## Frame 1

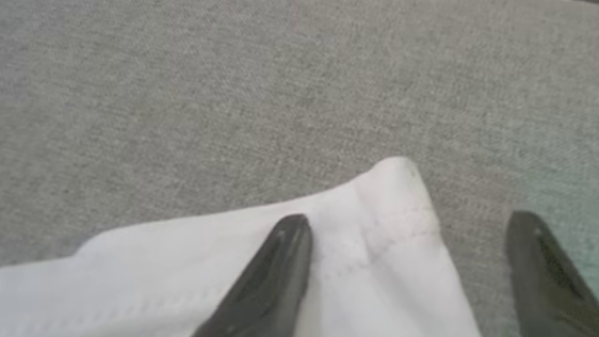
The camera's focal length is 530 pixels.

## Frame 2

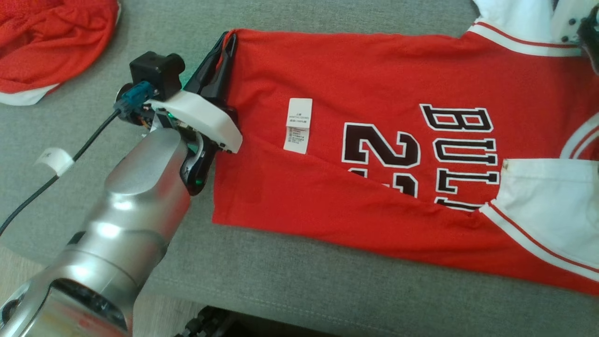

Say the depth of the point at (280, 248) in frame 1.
9.4 cm
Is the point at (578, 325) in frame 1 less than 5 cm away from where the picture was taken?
No
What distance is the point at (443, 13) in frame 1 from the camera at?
13.2 cm
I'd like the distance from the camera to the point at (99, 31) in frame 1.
13.7 cm
